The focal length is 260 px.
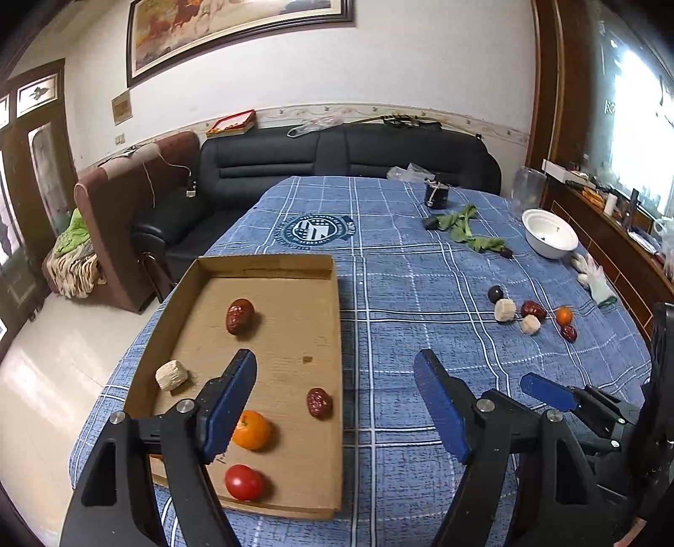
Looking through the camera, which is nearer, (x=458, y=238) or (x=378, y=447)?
(x=378, y=447)

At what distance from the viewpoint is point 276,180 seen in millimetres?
1356

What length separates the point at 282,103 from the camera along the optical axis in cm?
134.6

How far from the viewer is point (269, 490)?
0.519 feet

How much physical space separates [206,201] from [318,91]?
0.979 m

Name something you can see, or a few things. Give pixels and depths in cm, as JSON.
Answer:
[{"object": "tomato", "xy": [243, 482], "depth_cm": 14.3}, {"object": "cardboard tray", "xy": [294, 269], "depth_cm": 35.7}]

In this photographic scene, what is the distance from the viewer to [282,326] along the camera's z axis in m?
0.298

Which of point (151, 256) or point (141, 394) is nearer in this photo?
point (141, 394)

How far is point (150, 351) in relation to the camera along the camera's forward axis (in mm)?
226

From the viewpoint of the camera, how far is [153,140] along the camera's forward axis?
1525 millimetres

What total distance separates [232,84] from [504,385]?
6.562ft

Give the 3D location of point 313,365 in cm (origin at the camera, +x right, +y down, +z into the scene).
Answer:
(-2.3, 8.6, 26.0)

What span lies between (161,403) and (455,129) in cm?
176.0

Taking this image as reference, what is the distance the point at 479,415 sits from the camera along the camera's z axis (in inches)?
2.57

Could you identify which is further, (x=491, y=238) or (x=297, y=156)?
(x=297, y=156)

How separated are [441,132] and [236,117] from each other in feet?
4.220

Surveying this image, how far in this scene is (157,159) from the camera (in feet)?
3.788

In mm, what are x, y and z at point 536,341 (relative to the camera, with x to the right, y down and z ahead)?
(274, 80, 269)
